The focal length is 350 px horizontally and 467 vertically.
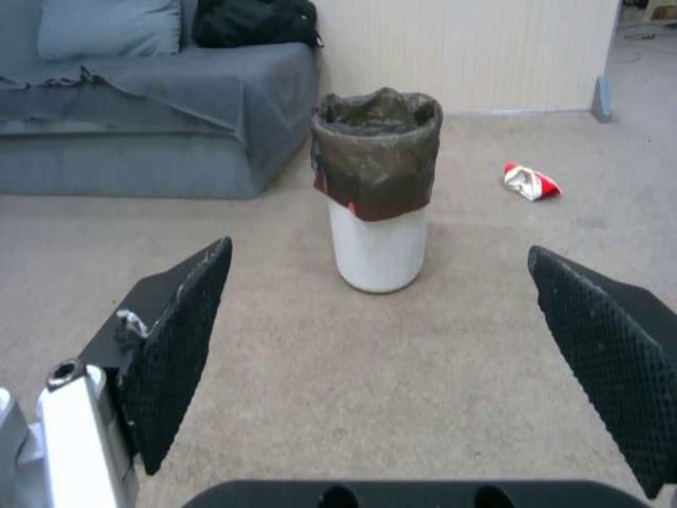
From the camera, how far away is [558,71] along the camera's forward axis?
1.430 metres

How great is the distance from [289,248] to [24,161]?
1.078 metres

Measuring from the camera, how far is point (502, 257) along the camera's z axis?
76.0 cm

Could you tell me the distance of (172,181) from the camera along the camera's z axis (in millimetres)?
1116

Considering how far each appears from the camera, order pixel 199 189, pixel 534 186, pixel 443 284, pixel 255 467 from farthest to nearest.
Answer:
pixel 199 189
pixel 534 186
pixel 443 284
pixel 255 467

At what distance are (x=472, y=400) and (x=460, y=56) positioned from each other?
4.303ft

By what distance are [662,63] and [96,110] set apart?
286.6cm

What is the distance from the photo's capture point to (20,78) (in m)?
1.109

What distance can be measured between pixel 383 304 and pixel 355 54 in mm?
1164

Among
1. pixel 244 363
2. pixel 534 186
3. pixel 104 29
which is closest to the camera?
pixel 244 363

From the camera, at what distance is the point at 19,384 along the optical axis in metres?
0.594

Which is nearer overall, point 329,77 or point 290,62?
point 290,62

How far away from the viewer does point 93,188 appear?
1194mm

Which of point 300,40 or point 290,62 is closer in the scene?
point 290,62

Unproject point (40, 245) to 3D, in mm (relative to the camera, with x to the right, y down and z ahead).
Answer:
(-838, -27, 959)

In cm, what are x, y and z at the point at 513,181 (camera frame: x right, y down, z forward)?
(49.6, -16.3, 97.5)

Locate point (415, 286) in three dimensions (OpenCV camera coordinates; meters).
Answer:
(0.157, 0.043, 0.709)

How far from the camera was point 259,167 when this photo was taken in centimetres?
104.9

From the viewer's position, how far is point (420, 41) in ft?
4.895

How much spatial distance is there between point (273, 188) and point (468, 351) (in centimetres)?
75.9

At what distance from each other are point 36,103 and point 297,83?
0.831 m

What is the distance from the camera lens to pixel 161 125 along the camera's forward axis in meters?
1.026

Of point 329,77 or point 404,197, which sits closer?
point 404,197
